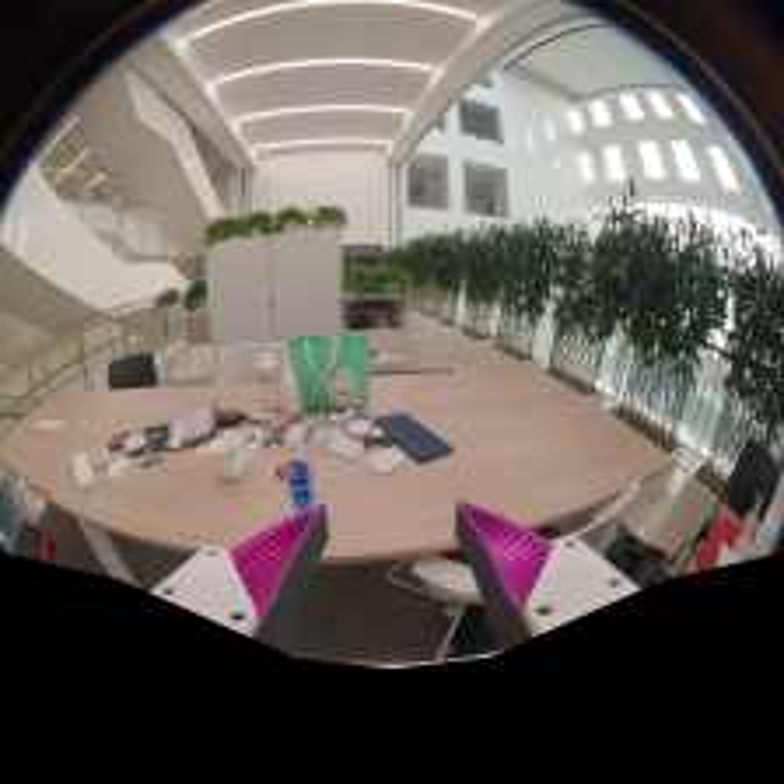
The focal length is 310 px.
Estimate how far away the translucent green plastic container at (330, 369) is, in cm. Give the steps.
Actual size ≈ 26.8 cm
Edges: (295, 371), (369, 371)
Size in the image = 369 - 295 = 74 px
Depth = focal length × actual size / size in the image = 310 × 26.8 / 74 = 112.3 cm
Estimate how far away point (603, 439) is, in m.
0.88
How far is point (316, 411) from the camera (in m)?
1.09
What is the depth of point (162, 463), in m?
0.71
